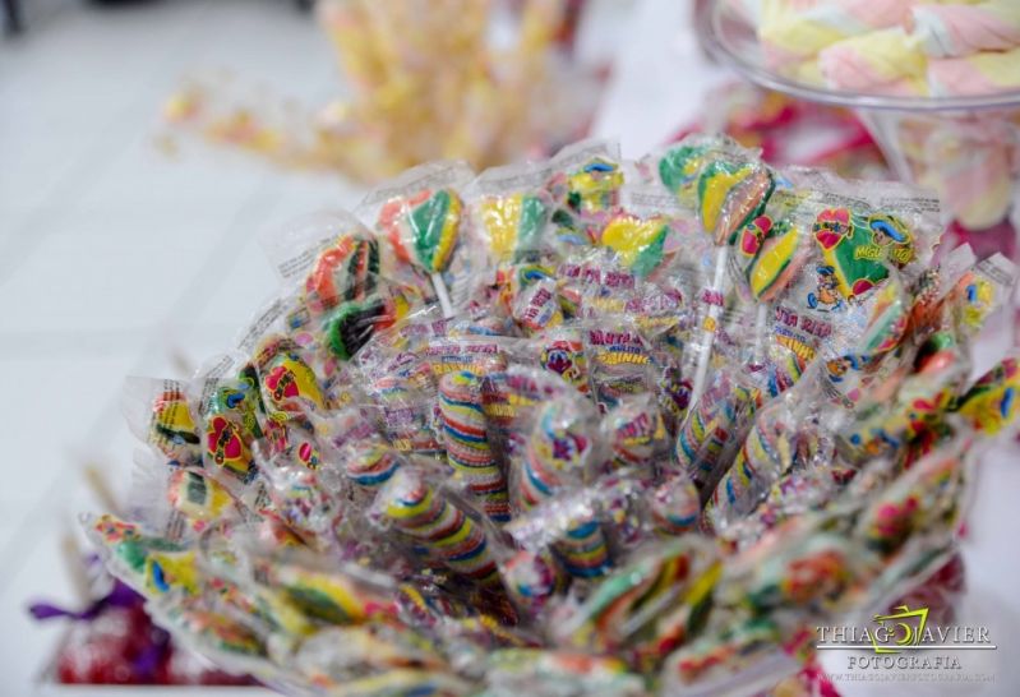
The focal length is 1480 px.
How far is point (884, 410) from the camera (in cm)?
48.4
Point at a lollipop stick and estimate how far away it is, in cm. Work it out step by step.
Pixel: (711, 323)
Edges: (695, 404), (725, 245)
Size in pixels = √((725 - 695)² + (404 - 245)²) = 162 px
Physical size ≈ 6.1 cm
Distance from the camera = focal length · physical size / size in pixels = 1480 · 6.1 / 162 = 55.7 cm
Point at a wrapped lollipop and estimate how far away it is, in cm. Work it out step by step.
Pixel: (718, 212)
Edges: (695, 398), (718, 143)
Size in pixels = √((718 - 695)² + (398 - 143)²) = 256 px
Physical size ≈ 9.7 cm
Distance from the camera = focal length · physical size / size in pixels = 1480 · 9.7 / 256 = 56.1 cm
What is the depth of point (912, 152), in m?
0.724
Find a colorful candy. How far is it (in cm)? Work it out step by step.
Pixel: (471, 442)
Edges: (450, 373), (498, 521)
Size in pixels = √((498 - 450)² + (521 - 373)²) = 156 px
Physical size ≈ 5.5 cm
Distance from the camera = focal length · physical size / size in pixels = 1480 · 5.5 / 156 = 52.2 cm
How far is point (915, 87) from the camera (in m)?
0.668
